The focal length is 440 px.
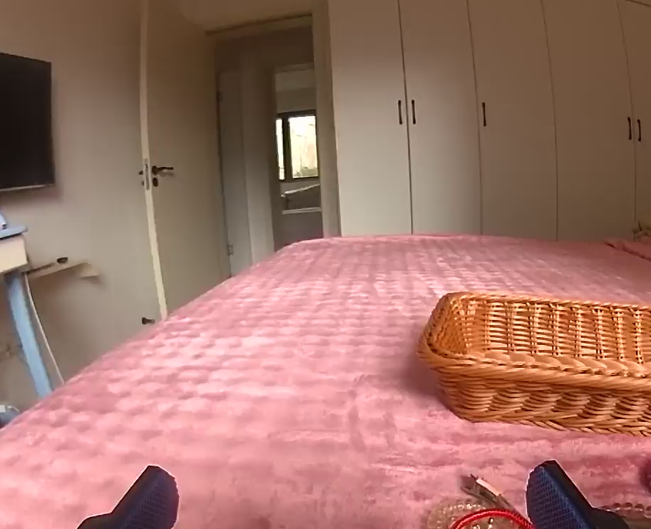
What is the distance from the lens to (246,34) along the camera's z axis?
113.24 inches

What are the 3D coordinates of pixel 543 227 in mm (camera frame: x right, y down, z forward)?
(1107, -229, 2060)

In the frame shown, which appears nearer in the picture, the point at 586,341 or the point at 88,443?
the point at 88,443

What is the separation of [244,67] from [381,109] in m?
2.279

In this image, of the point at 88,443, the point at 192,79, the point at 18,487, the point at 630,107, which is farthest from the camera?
the point at 192,79

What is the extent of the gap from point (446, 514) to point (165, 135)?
249.4 centimetres

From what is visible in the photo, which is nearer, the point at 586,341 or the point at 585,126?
the point at 586,341

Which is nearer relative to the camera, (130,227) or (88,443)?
(88,443)

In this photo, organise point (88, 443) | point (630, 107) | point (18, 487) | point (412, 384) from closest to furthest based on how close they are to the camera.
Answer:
point (18, 487), point (88, 443), point (412, 384), point (630, 107)

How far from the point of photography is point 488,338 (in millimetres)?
423

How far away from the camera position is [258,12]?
2580mm

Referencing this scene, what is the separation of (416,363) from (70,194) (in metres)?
1.832

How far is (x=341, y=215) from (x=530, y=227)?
963 millimetres

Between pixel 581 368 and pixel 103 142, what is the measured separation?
7.104 feet

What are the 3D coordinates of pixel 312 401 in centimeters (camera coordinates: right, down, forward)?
(-1.1, 11.2, 34.9)

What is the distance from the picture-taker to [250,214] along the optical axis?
4082 millimetres

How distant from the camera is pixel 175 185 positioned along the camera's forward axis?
2.456 m

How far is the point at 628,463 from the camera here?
219 millimetres

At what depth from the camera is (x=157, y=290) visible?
224.9 cm

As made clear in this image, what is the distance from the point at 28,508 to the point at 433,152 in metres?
2.144

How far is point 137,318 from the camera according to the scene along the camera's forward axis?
6.879 ft

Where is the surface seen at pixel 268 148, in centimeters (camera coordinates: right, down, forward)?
(-53.2, -109.3, 399.3)

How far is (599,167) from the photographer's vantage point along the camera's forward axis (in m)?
1.950
